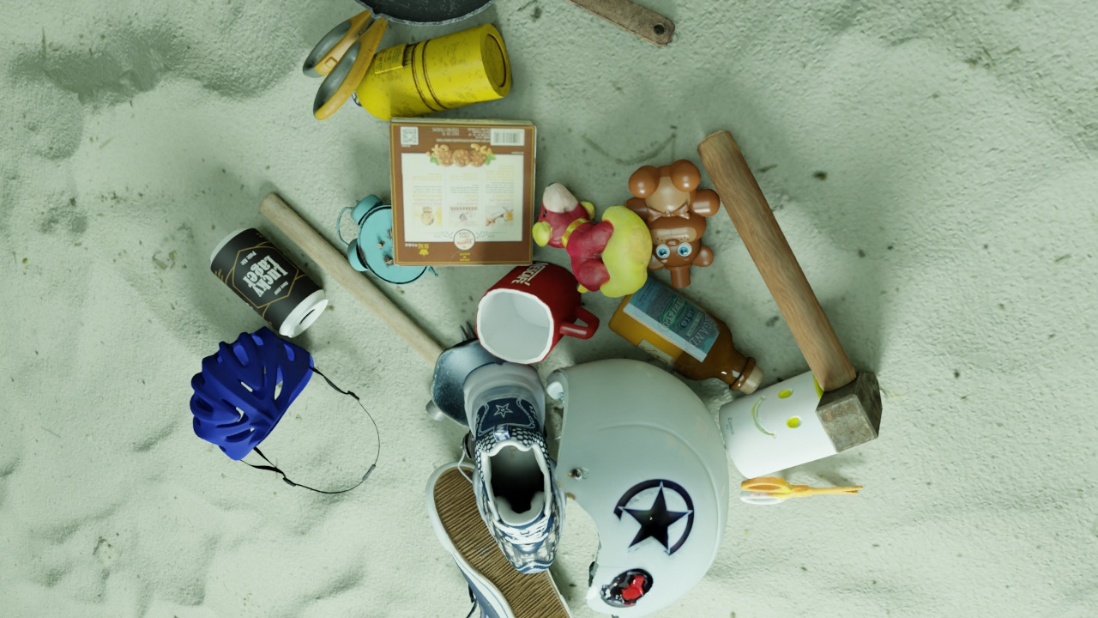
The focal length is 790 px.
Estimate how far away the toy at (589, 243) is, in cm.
77.4
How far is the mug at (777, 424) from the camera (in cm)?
78.0
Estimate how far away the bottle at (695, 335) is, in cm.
79.0
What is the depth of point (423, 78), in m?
0.748
